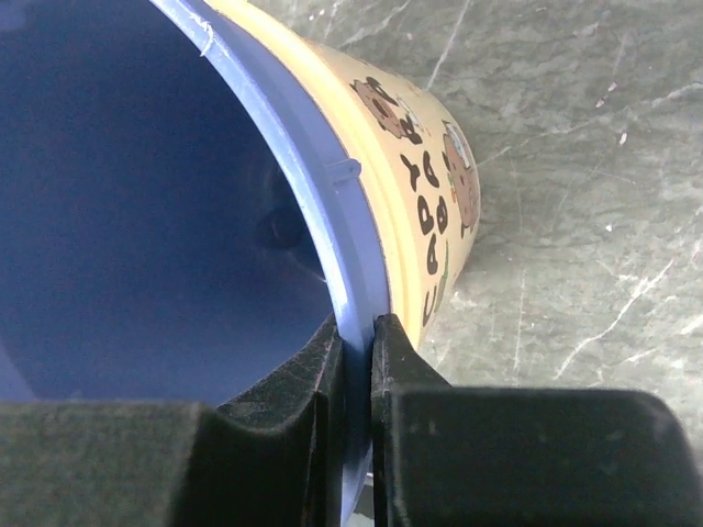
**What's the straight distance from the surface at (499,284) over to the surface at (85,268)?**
About 302 millimetres apart.

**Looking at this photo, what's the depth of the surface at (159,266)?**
Estimated at 295 millimetres.

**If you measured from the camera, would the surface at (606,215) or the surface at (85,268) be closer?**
The surface at (85,268) is nearer the lens.

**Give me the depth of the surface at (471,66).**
About 376 millimetres.

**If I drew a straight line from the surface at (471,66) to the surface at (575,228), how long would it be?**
155 millimetres or so.

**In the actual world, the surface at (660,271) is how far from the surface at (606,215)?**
About 59 millimetres, straight-line.

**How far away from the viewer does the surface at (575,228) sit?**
Somewhere near 368 millimetres.

